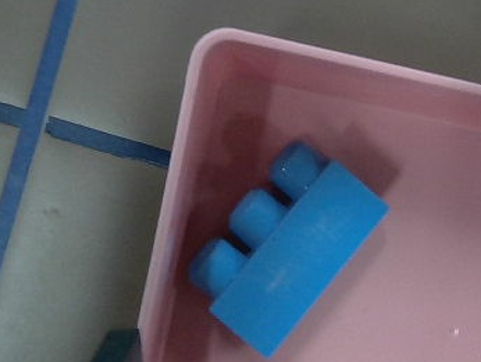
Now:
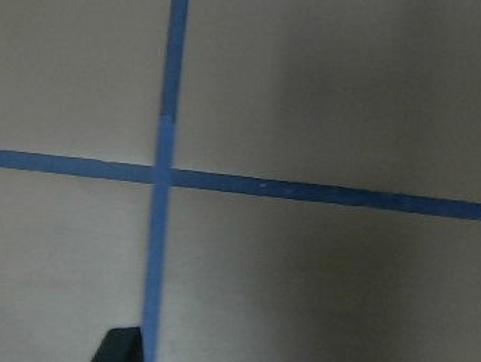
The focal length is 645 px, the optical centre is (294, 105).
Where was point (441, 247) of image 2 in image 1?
out of view
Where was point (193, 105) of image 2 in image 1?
out of view
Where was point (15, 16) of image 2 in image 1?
out of view
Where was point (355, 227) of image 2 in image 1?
out of view
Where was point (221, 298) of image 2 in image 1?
out of view
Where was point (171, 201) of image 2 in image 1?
out of view
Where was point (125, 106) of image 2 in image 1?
out of view
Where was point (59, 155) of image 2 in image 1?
out of view
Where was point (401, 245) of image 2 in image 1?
out of view
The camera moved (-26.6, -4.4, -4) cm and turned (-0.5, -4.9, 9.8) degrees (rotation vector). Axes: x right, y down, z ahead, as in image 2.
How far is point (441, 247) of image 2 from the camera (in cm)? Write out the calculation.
Same point in image 1: out of view, so can't triangulate
Depth by eye ~ 37.9 cm
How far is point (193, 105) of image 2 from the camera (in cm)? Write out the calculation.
Same point in image 1: out of view, so can't triangulate
Depth by eye ~ 37.4 cm
